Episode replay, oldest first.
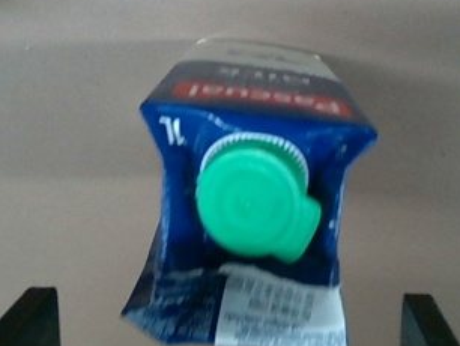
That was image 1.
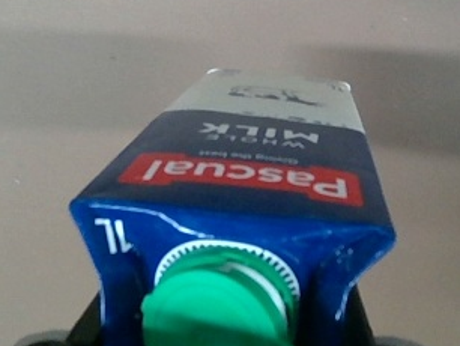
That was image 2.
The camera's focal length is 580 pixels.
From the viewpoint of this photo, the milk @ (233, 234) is 4.6 inches away.
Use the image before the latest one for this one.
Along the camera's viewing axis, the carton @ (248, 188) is 6.3 inches out.
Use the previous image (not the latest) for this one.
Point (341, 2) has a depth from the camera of 13.3 inches.
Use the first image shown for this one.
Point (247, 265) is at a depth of 6.8 inches.
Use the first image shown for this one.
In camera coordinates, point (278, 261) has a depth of 6.7 inches.
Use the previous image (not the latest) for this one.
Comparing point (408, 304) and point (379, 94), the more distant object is point (379, 94).
